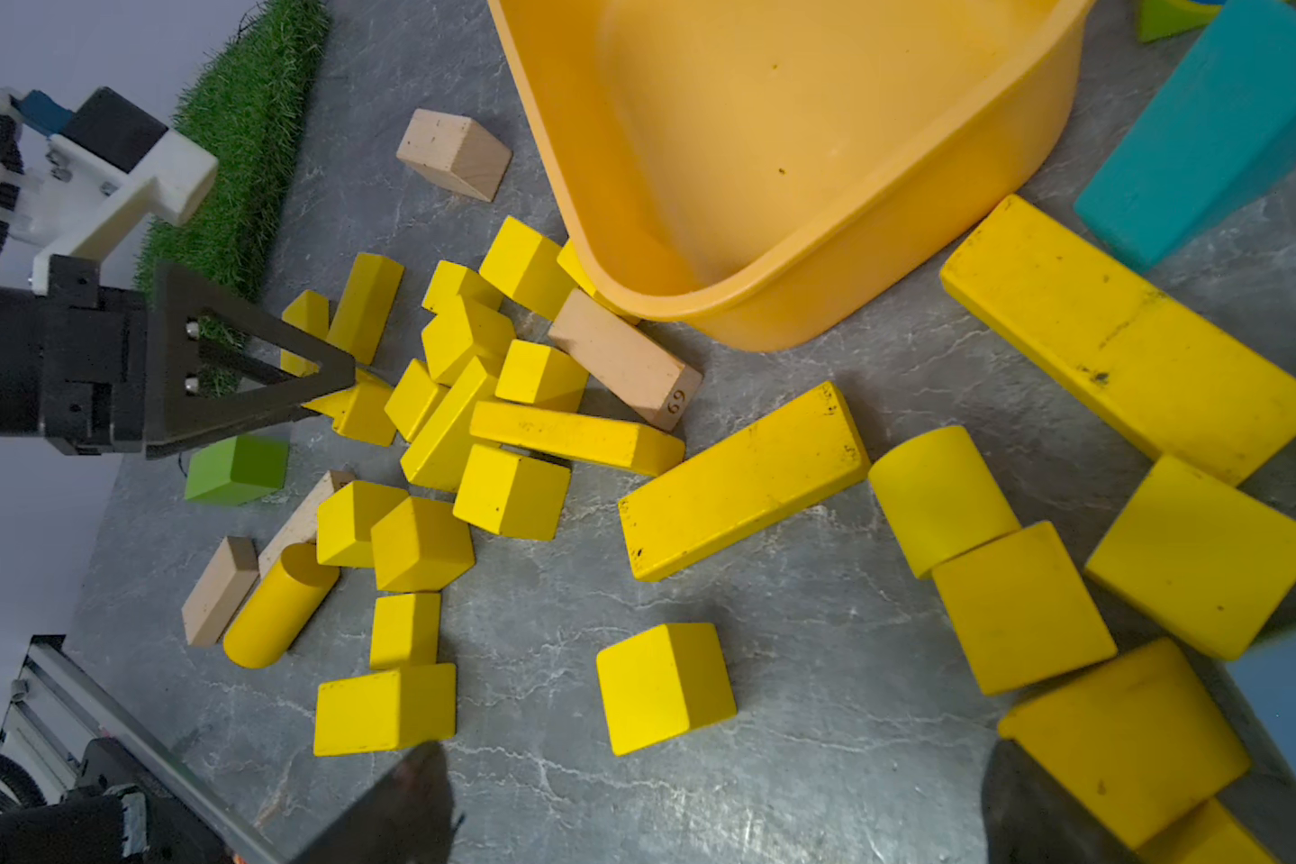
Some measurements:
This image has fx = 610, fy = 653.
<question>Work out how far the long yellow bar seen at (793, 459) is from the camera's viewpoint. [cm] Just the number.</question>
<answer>19.5</answer>
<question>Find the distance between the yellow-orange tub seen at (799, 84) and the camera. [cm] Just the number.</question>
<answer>24.1</answer>
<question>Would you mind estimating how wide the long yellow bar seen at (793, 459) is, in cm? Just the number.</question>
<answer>3.1</answer>
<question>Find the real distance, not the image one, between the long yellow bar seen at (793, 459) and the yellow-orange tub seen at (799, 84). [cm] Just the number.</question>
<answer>14.5</answer>
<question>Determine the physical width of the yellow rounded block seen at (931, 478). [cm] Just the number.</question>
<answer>2.8</answer>
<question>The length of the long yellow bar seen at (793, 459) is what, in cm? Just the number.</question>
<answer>8.9</answer>
